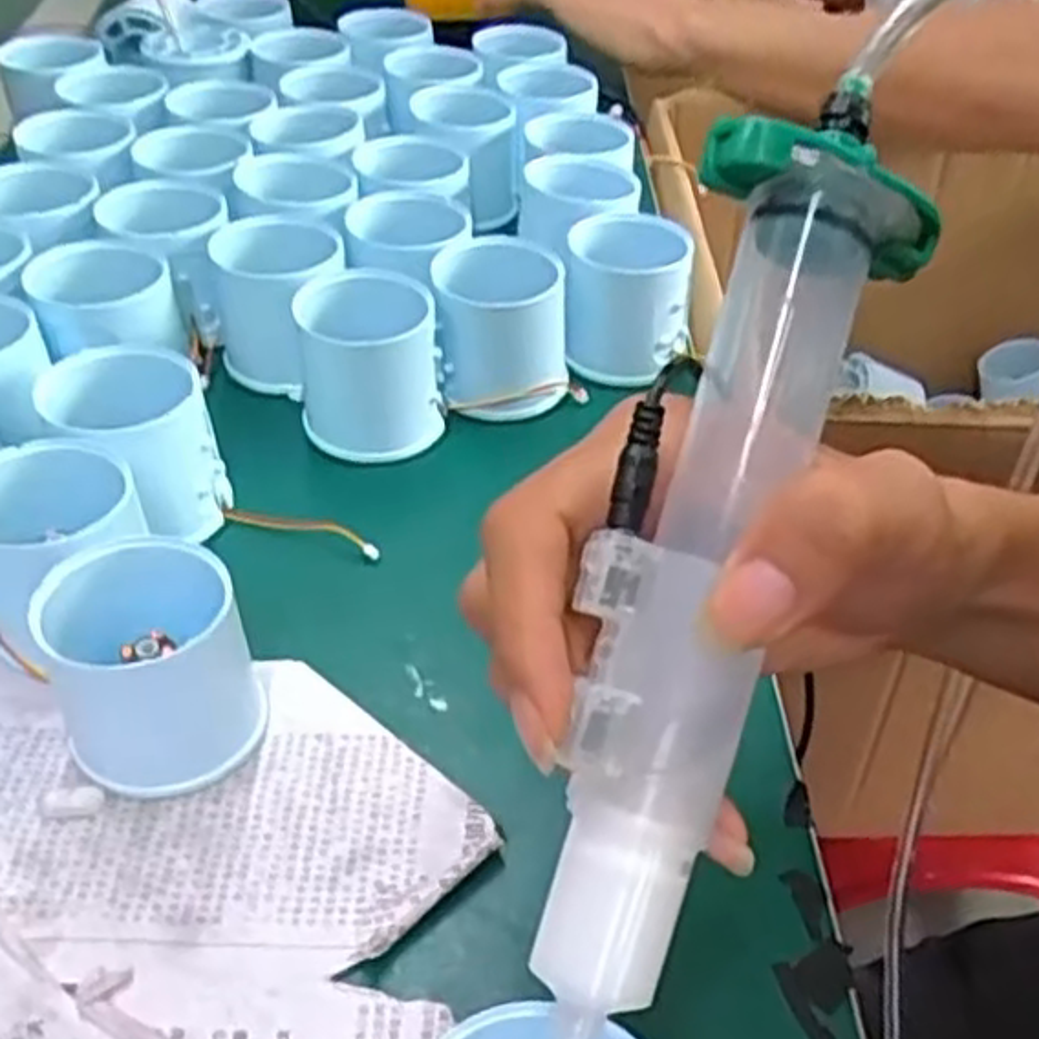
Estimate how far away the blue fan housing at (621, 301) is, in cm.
47.4
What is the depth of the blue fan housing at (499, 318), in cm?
45.4
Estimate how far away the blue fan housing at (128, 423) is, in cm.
38.5
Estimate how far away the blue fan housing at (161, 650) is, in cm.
31.9
